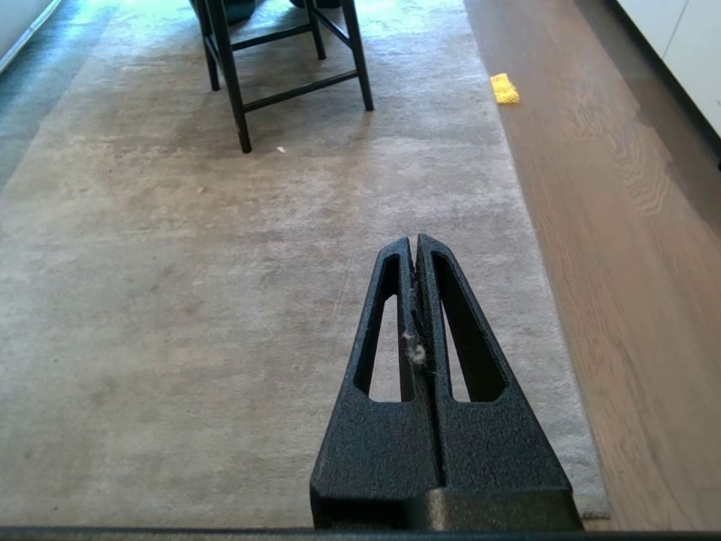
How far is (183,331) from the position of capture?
3.430ft

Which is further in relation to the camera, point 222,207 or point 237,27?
point 237,27

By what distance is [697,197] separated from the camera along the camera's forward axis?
3.877 feet

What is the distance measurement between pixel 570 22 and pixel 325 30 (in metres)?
0.904

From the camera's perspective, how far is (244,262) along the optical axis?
1.152 meters

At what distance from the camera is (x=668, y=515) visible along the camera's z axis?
755mm

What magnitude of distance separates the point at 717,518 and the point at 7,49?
222.2 centimetres

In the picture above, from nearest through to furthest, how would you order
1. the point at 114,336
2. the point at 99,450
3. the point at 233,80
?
the point at 99,450
the point at 114,336
the point at 233,80

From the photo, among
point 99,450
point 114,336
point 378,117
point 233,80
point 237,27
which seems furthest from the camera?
point 237,27

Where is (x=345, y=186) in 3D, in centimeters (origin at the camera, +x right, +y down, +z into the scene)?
(-3.8, -22.0, 129.0)

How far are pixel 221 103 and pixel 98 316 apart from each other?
813mm

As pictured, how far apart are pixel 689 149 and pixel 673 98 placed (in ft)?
0.835

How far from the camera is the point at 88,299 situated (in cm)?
112.1

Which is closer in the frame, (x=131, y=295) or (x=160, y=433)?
(x=160, y=433)

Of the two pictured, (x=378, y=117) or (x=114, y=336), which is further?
(x=378, y=117)

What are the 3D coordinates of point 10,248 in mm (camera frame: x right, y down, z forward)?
(-886, -56, 1242)

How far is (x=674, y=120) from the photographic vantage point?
1377 mm

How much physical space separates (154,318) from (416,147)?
0.815 metres

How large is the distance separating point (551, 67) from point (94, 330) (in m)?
1.545

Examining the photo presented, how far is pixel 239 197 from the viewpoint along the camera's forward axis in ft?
4.251

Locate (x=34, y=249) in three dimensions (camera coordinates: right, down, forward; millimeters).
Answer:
(-817, -51, 1232)

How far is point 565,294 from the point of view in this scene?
103.5 centimetres

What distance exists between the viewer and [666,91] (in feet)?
4.813
